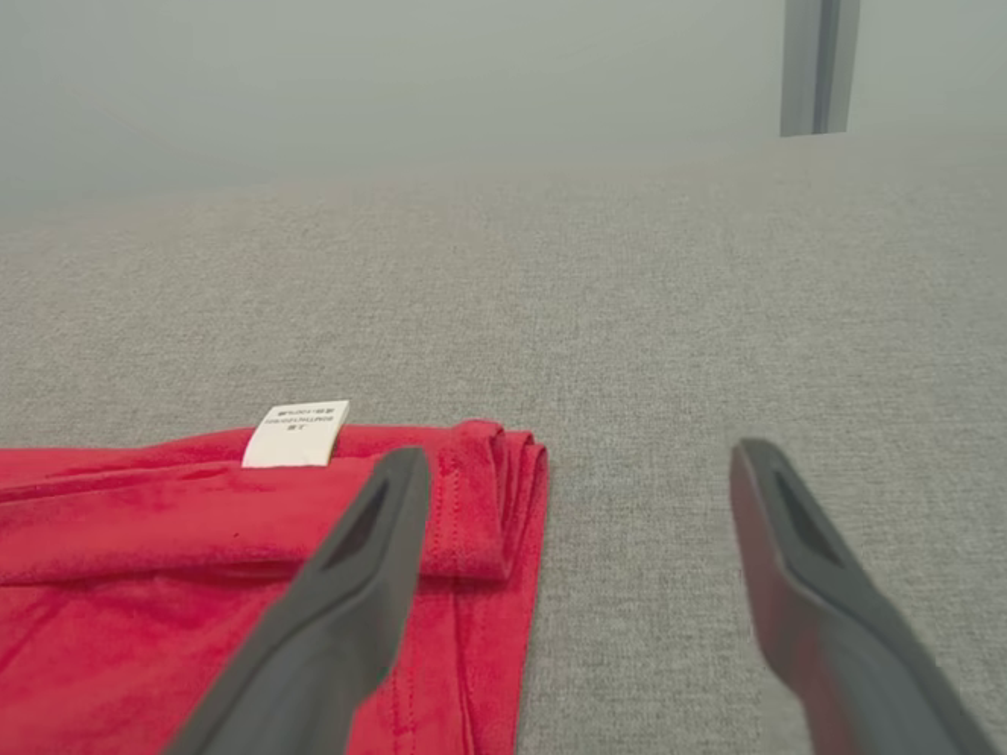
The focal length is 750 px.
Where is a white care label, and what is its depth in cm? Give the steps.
Location: (290, 442)
Opposite edges: (253, 435), (338, 433)
Apparent span = √((338 - 253)² + (435 - 433)²) = 85 px
Actual span ≈ 2.6 cm
Distance = focal length · actual span / apparent span = 750 · 2.6 / 85 = 22.9 cm
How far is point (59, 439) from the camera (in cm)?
27.4
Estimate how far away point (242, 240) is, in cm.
39.4
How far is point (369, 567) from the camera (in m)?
0.083
